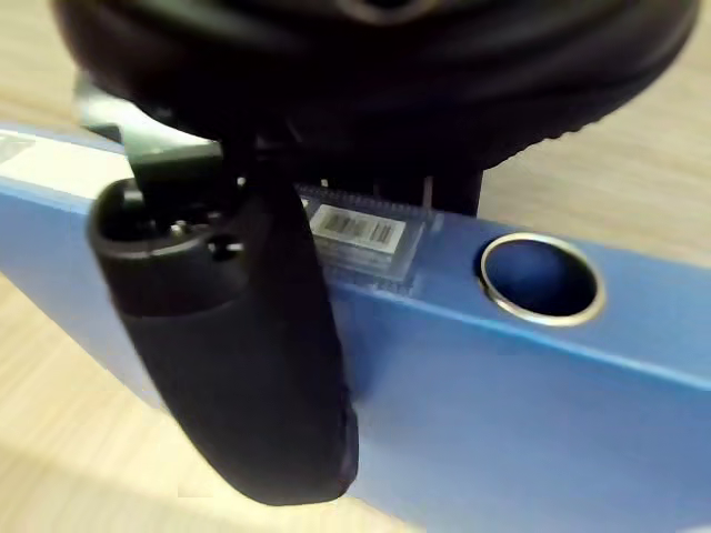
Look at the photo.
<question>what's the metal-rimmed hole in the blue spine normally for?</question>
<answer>hooking a finger in to pull it out</answer>
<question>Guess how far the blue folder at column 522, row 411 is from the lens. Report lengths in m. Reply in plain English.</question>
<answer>The depth is 0.073 meters.</answer>
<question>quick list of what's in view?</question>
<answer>blue binder, black gripper, pale wood-look surface</answer>
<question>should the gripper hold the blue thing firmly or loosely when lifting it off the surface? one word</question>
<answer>firmly</answer>
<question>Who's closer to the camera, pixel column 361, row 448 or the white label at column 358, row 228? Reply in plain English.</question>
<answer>the white label at column 358, row 228</answer>
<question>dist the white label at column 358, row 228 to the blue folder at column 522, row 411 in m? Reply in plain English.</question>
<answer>0.054 meters or so.</answer>
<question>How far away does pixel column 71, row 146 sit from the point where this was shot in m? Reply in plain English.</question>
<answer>Its depth is about 0.097 meters.</answer>
